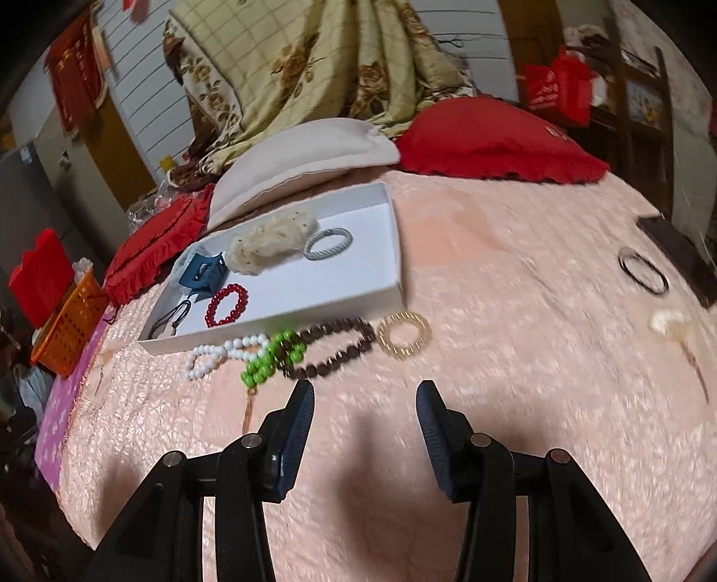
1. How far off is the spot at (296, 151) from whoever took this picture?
40.4 cm
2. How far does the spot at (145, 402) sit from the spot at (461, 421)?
33.4 cm
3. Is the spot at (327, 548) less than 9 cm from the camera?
No
